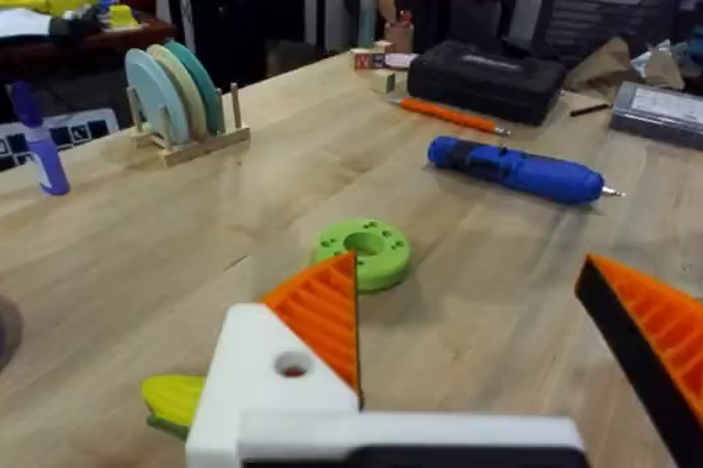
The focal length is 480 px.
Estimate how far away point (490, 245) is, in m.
0.495
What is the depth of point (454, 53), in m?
0.838
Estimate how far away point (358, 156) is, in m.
0.636
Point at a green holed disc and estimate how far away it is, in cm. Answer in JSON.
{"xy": [380, 245], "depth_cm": 46.0}
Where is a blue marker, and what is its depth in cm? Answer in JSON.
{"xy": [39, 141], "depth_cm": 49.3}
